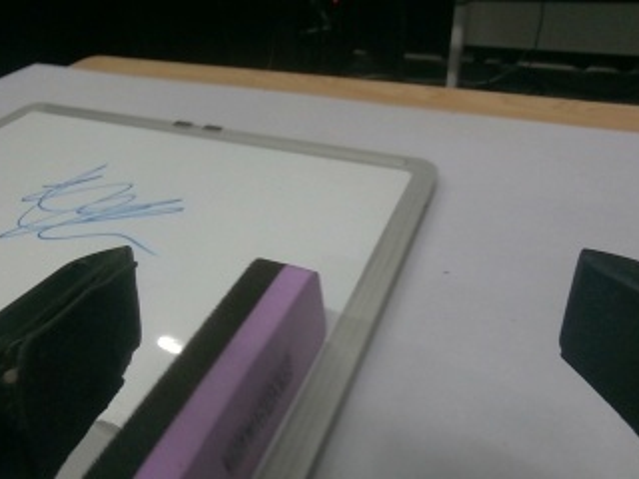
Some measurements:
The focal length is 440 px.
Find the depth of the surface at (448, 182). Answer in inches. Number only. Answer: 12.5
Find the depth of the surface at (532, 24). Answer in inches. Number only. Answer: 56.1
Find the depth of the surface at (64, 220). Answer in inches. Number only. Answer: 11.9
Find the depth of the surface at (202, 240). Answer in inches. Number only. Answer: 10.9
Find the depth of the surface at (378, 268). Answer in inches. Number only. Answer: 9.7
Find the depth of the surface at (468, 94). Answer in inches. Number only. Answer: 18.4
